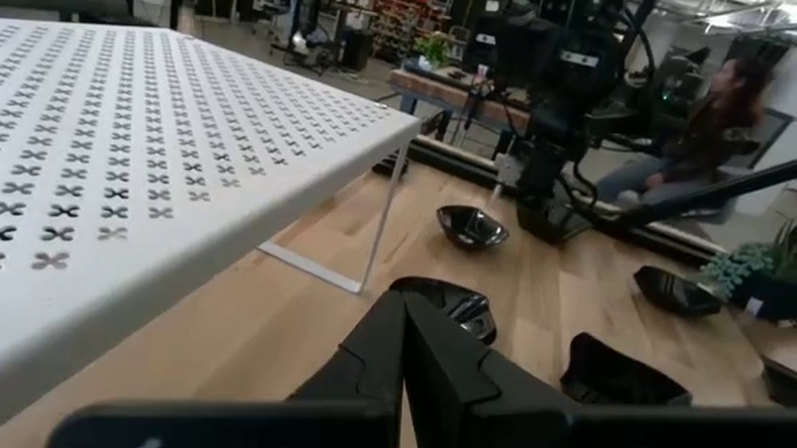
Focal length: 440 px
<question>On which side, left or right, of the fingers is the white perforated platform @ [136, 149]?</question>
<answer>Left.</answer>
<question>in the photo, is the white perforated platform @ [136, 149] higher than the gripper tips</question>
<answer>Yes.</answer>
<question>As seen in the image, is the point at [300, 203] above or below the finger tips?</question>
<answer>Above.</answer>
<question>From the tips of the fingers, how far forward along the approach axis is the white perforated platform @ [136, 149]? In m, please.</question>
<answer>~0.064 m.</answer>
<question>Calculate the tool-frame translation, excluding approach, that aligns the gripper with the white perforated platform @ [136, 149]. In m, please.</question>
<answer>Left 0.095 m and up 0.032 m.</answer>
